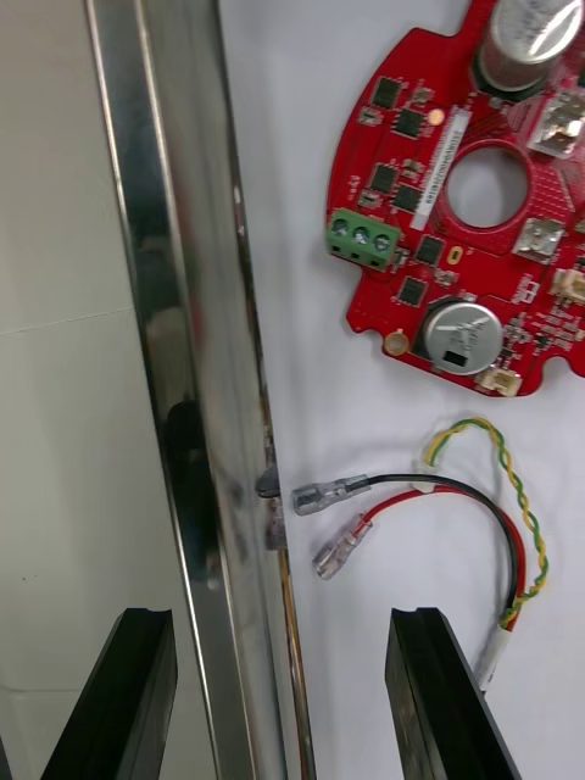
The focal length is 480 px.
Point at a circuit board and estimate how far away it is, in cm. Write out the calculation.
Pixel: (429, 288)
Edge pixels: (455, 34), (455, 383)
Size in pixels = 383 − 34 = 349 px
True size ≈ 8.0 cm
Distance = focal length × true size ÷ size in pixels = 480 × 8.0 ÷ 349 = 11.0 cm
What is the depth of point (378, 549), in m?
0.145
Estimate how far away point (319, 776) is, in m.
0.169
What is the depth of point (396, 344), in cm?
12.4
